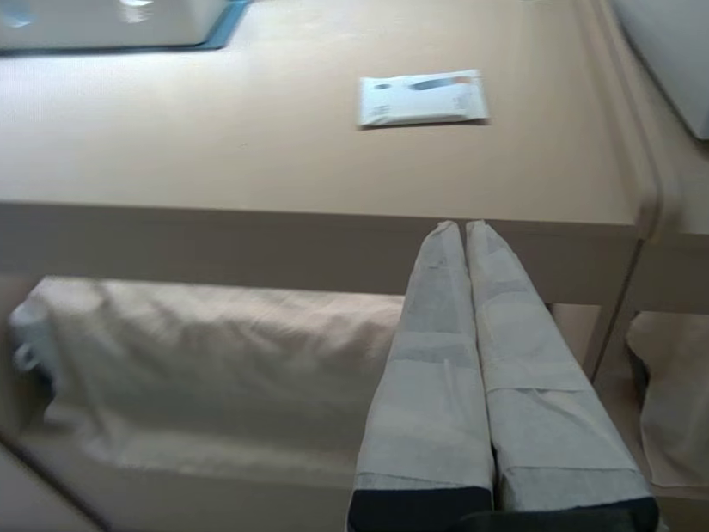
Query: Distance from camera to the surface at column 39, row 244: does it exceed 100 centimeters? Answer yes or no.
Result: no
Query: Camera-to-surface at column 697, row 5 range?
Result: 45.8 centimeters
Query: Say the depth of the surface at column 219, row 155.
Result: 53.3 centimeters
Query: Which one is more in the foreground, the surface at column 351, row 210 or the surface at column 297, row 386?
Result: the surface at column 351, row 210
Query: depth from camera for the surface at column 516, row 12
Result: 71.5 centimeters
Query: Give the depth of the surface at column 299, row 44 relative to the camera.
Result: 69.8 centimeters
